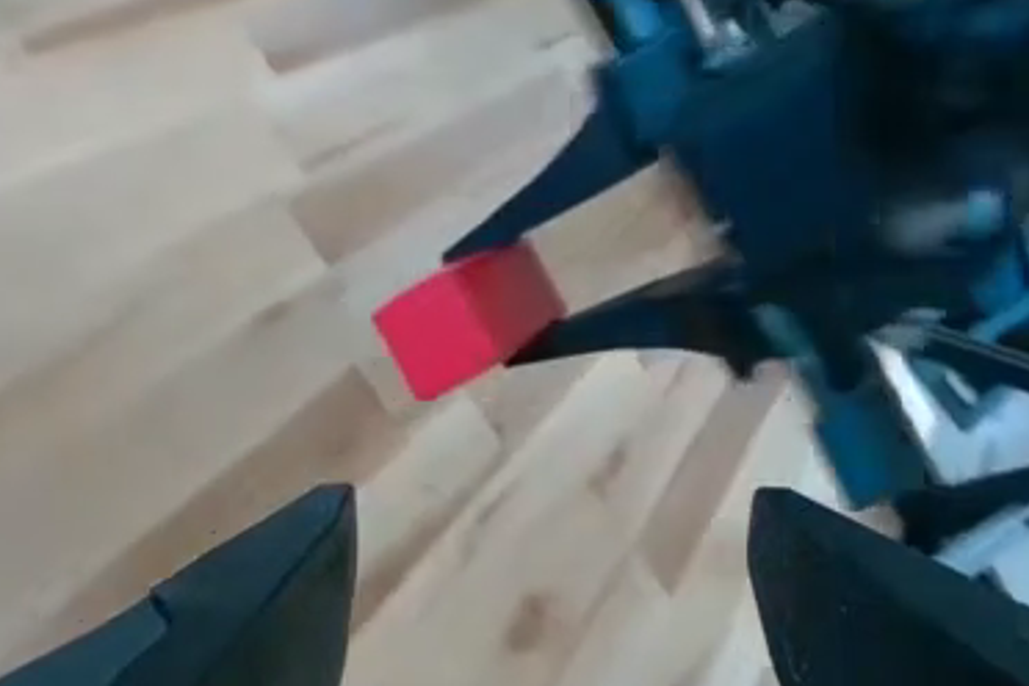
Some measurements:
Judging by the image, how wide do you think the red block is?

1.1 inches

